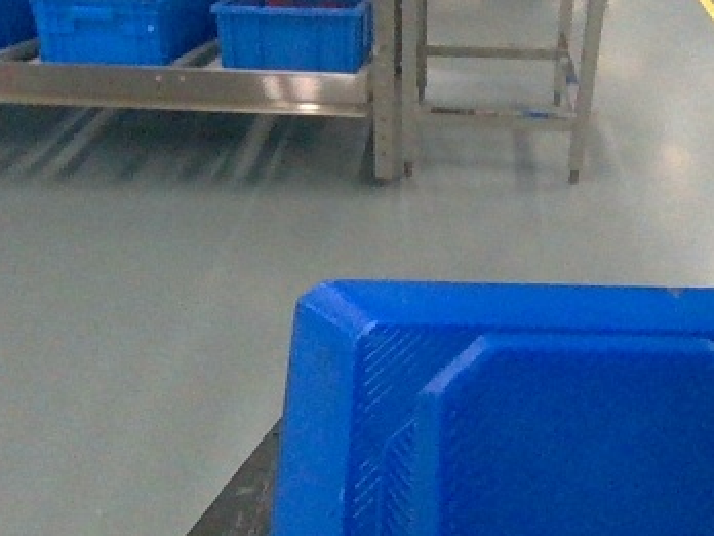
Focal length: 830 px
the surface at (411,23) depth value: 209.0 centimeters.
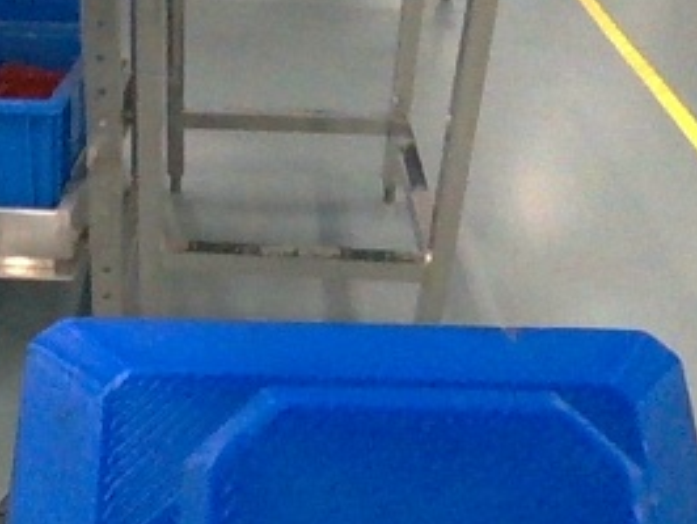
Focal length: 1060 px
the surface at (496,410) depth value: 7.1 centimeters.
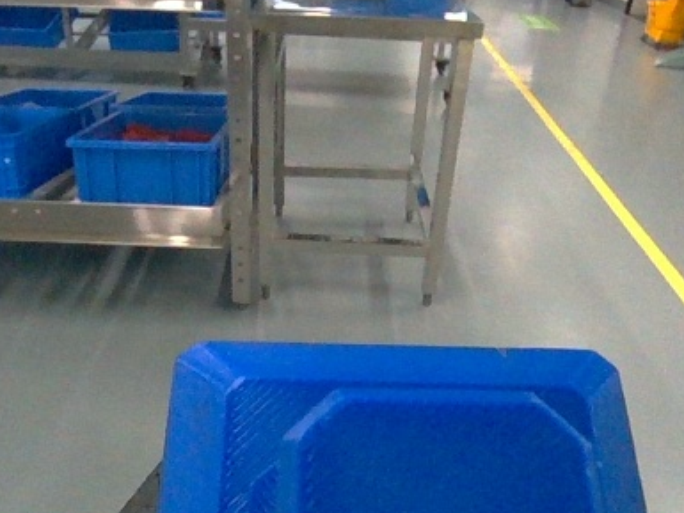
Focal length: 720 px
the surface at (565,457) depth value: 6.7 centimeters.
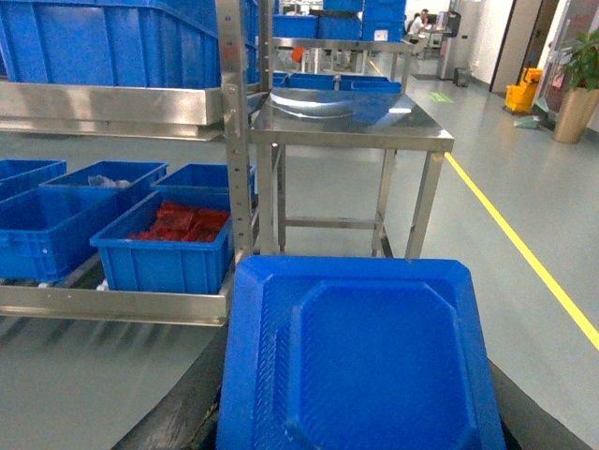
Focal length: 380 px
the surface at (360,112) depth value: 124.1 centimeters.
